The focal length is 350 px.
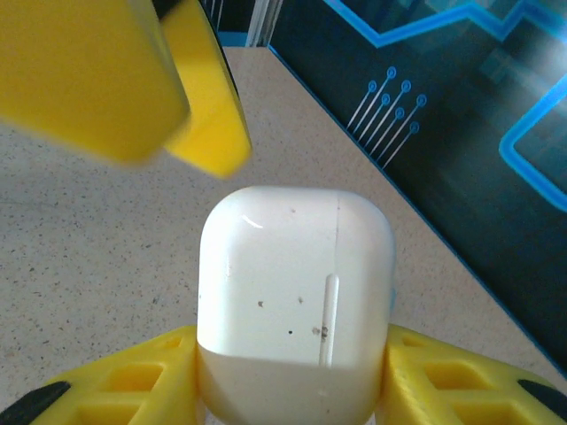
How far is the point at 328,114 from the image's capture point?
2.184 ft

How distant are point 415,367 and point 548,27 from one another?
50.3cm

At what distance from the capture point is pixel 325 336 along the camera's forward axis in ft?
0.23

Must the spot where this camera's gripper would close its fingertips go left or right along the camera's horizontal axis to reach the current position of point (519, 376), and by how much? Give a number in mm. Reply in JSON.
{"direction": "right", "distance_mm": 42}

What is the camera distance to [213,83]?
0.12 metres

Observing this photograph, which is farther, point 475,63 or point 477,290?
point 477,290

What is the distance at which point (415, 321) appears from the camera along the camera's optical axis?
432 millimetres

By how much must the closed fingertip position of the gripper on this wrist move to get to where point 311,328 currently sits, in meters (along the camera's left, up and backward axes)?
(-0.004, 0.012, 0.022)

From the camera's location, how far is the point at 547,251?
1.504 feet

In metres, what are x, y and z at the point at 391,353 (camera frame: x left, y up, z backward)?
(-0.023, -0.029, -0.074)

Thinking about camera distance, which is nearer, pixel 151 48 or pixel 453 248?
pixel 151 48

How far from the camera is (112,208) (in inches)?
15.30

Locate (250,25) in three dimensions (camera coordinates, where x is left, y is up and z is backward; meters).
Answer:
(0.078, 0.431, -0.777)

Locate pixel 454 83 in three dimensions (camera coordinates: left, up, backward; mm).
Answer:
(-246, 192, -497)

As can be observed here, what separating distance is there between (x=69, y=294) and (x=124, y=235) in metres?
0.08

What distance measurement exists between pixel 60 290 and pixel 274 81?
52.5 cm

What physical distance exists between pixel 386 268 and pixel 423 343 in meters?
0.02

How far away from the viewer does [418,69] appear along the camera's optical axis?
0.54 meters

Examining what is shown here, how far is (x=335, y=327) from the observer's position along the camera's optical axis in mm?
71

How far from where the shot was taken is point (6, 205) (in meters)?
0.35

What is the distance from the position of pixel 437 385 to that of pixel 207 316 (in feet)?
0.16

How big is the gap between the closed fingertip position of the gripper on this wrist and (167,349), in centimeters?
3.2

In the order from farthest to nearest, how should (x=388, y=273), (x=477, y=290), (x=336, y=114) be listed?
(x=336, y=114), (x=477, y=290), (x=388, y=273)

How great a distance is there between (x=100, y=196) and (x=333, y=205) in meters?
0.39

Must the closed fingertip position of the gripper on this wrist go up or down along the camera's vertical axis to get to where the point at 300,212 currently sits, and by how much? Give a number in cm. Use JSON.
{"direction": "up", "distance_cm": 3.5}

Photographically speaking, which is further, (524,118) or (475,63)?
(475,63)

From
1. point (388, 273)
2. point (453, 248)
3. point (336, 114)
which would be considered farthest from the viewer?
point (336, 114)
